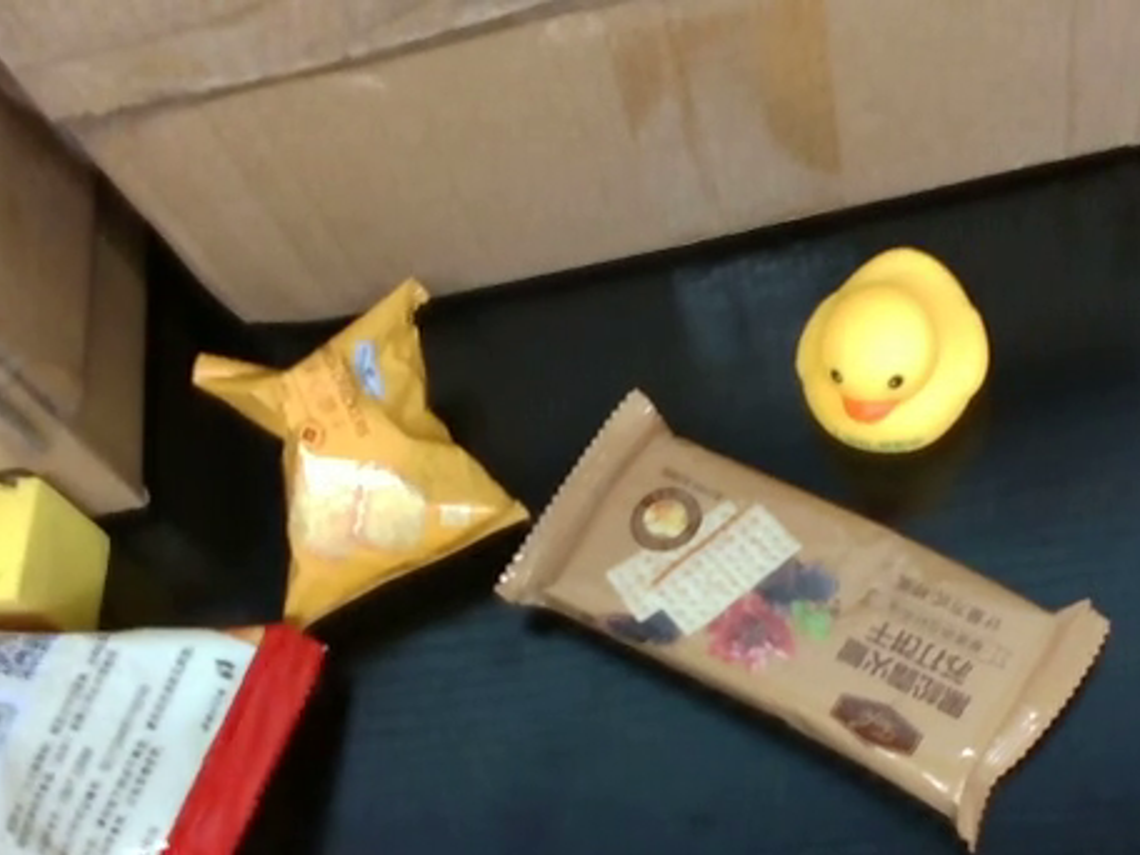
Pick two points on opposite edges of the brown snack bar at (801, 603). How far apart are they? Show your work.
Physical size ≈ 13.4 cm
Opposite edges: (569, 479), (1041, 731)
Apparent size = √((1041 − 569)² + (731 − 479)²) = 535 px
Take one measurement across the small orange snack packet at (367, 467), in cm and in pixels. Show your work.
Physical size ≈ 6.1 cm
Opposite edges: (322, 349), (408, 570)
Apparent size = √((408 − 322)² + (570 − 349)²) = 237 px
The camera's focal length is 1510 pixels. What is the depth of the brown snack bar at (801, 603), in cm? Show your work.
Distance from the camera = focal length × physical size ÷ apparent size = 1510 × 13.4 ÷ 535 = 37.8 cm
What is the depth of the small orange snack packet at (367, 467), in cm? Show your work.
Distance from the camera = focal length × physical size ÷ apparent size = 1510 × 6.1 ÷ 237 = 38.9 cm
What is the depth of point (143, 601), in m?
0.420
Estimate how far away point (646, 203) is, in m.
0.410
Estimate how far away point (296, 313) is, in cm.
43.9
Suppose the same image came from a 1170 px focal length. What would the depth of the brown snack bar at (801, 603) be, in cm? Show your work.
Distance from the camera = focal length × physical size ÷ apparent size = 1170 × 13.4 ÷ 535 = 29.3 cm
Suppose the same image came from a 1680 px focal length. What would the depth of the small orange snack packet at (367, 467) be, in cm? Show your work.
Distance from the camera = focal length × physical size ÷ apparent size = 1680 × 6.1 ÷ 237 = 43.2 cm
